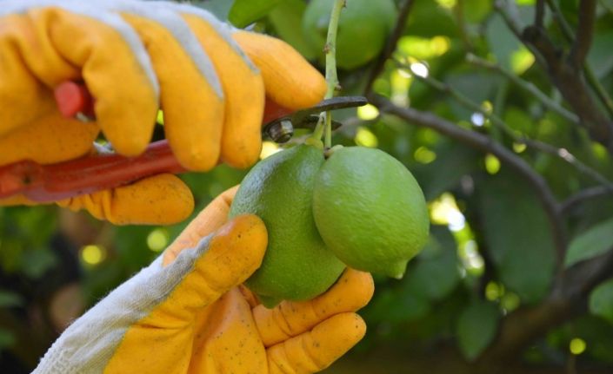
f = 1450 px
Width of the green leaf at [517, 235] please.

0.051 metres

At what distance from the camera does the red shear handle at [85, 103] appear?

0.651 metres

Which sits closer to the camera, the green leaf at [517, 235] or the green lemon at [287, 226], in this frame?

the green lemon

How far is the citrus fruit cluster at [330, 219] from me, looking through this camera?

0.740 metres

